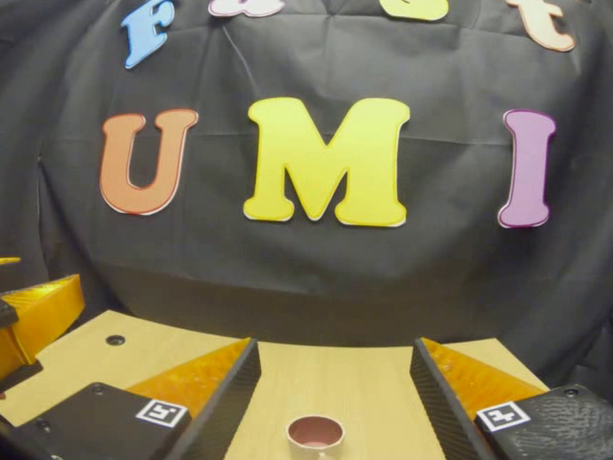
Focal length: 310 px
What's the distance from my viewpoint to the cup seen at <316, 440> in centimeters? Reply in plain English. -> Roughly 36.8 centimetres from the viewpoint.
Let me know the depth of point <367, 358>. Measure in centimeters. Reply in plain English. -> I'd estimate 66.0 centimetres.
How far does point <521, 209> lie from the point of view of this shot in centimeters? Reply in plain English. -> Maybe 58.3 centimetres.
